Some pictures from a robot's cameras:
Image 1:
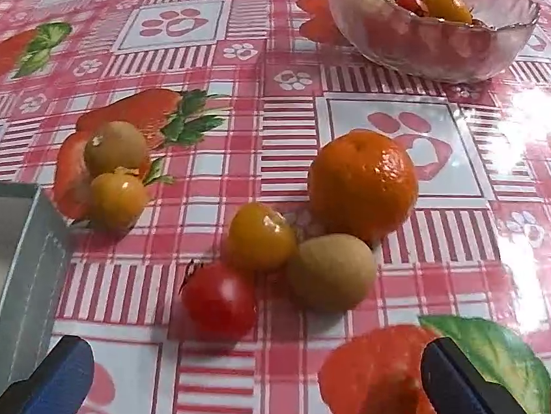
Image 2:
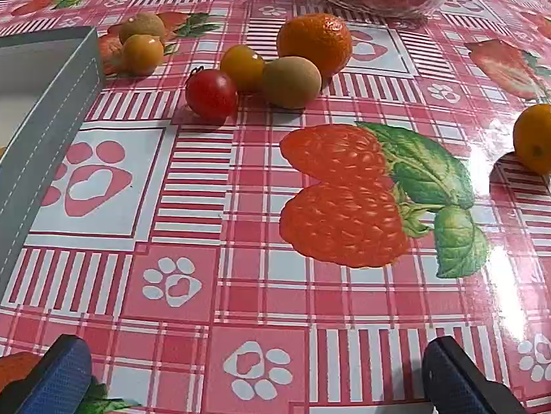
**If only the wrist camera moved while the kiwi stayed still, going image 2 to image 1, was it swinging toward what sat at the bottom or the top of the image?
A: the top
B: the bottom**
A: the top

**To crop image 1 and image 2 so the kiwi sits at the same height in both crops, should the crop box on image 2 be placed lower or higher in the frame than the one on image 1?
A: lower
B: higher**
B: higher

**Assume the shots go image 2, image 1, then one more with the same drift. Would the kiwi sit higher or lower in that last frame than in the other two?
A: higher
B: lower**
B: lower

